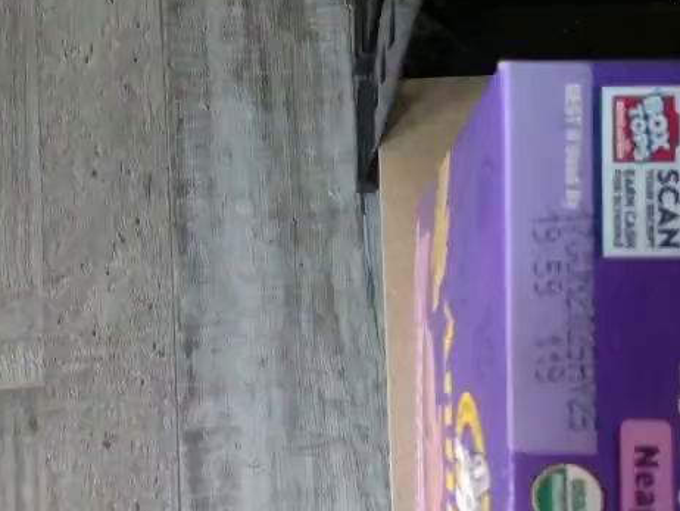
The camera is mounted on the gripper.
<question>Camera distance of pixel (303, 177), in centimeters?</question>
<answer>40.3 cm</answer>
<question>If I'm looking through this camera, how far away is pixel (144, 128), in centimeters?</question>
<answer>40.2 cm</answer>
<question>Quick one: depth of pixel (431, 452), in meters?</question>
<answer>0.217 m</answer>
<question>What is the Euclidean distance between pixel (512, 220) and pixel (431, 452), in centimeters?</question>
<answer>10.3 cm</answer>
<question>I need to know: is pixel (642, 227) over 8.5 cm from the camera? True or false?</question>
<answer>true</answer>
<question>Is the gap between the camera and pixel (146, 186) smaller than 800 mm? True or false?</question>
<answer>true</answer>
